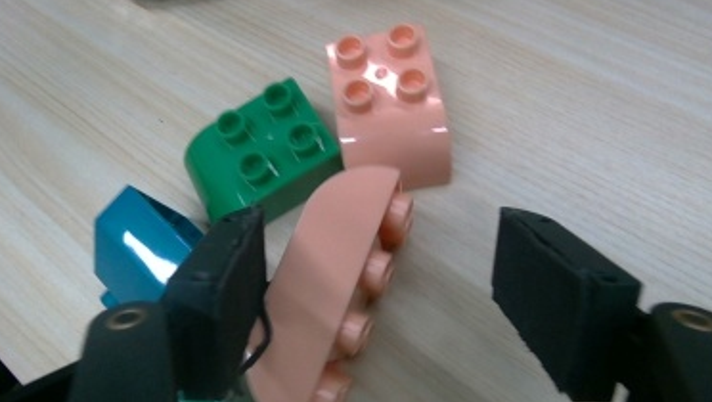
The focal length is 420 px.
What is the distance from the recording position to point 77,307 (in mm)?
136

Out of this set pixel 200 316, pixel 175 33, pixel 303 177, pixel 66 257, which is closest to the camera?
pixel 200 316

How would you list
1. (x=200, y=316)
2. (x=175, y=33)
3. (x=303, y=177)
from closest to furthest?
(x=200, y=316), (x=303, y=177), (x=175, y=33)

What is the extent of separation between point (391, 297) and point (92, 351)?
8.4 cm

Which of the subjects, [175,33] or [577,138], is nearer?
[577,138]

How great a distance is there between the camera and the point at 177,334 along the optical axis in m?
0.063

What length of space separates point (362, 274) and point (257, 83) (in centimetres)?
9.2

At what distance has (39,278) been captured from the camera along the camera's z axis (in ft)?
0.464

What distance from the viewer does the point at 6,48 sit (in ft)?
0.589

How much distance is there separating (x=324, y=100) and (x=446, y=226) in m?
0.062

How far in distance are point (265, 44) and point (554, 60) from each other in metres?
0.105

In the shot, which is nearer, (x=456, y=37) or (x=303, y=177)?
(x=303, y=177)

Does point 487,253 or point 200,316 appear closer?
point 200,316

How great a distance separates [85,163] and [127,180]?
2.1 cm

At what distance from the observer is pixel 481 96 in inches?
5.60

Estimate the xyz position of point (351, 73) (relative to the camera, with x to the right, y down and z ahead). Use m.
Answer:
(-0.002, -0.039, 0.128)

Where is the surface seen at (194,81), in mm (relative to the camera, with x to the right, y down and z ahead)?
(-63, -46, 160)

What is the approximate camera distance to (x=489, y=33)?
150 mm

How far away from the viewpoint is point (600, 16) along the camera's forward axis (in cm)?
14.7

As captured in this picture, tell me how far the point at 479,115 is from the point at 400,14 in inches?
2.02

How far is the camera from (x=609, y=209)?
0.125 meters

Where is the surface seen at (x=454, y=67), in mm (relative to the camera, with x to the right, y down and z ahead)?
(34, -47, 147)

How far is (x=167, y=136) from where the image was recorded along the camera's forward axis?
0.504 ft
